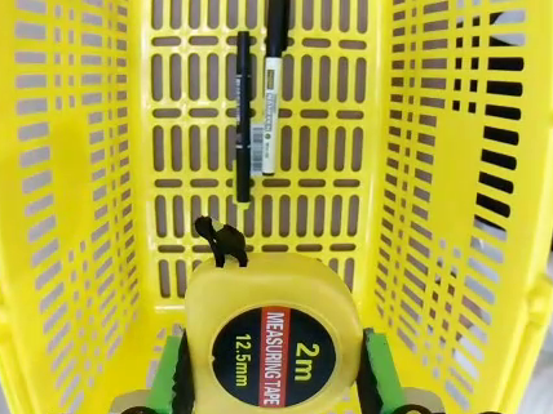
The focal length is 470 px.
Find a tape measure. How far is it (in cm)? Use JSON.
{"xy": [274, 329], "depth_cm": 12.6}
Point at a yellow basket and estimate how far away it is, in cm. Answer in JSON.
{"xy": [434, 97], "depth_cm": 27.1}
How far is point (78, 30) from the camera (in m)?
0.23
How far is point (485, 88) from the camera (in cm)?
22.1
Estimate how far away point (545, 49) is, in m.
0.17
